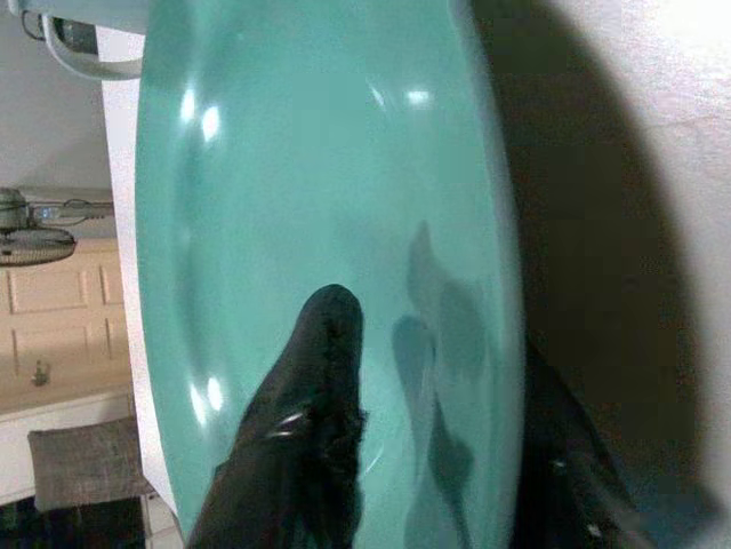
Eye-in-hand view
**Tell me the distance from the viewpoint to the spot at pixel (403, 304).**
4.4 in

**How far away does the spot at pixel (331, 380) sit from the point where this was shot?**
2.8 in

**Identify the one closer to the camera: the spot at pixel (195, 273) or the spot at pixel (376, 125).**
the spot at pixel (376, 125)

**If I'm looking through this camera, how far away is the spot at pixel (205, 187)?**
7.7 in

**Report the depth value at the spot at pixel (229, 201).**
7.3 in

**How far off is the spot at pixel (162, 305) from whoever took this picture?**
8.2 in

